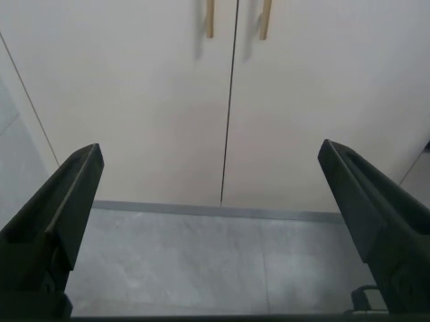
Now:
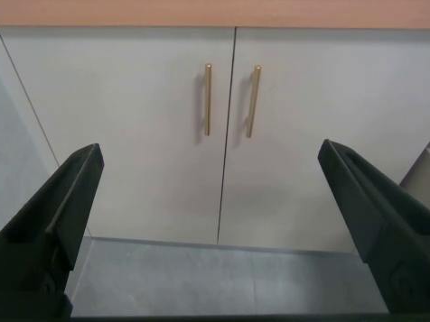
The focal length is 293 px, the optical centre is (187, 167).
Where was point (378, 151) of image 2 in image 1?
[425, 64]
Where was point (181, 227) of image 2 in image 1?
[178, 184]
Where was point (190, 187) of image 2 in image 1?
[189, 125]
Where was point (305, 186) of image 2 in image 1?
[329, 121]
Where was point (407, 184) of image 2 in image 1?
out of view
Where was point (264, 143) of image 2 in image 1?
[281, 57]
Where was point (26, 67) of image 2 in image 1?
out of view
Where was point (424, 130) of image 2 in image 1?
out of view
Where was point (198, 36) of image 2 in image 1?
out of view
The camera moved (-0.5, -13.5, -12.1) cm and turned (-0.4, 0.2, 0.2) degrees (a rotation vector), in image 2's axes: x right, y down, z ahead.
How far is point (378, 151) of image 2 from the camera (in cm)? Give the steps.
In image 1: (425, 64)
Lens distortion: too large to triangulate
Estimated depth ≈ 57.0 cm
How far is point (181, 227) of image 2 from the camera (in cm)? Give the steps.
In image 1: (178, 184)
Lens distortion: small
With the camera's turn undone = (178, 184) rotated by (0.4, -0.2, -0.2) degrees = (177, 182)
Shift in y = 182 − 227 = -45 px
Pixels from centre = 182 − 167 = 15 px
Depth = (focal length × move down − pixels from centre × move ahead) ÷ shift = (293 × (-13.5) − 15 × (-12.1)) ÷ (-45) = (-3955.5 − (-181.5)) ÷ (-45) = -3774 ÷ (-45) = 83.9 cm
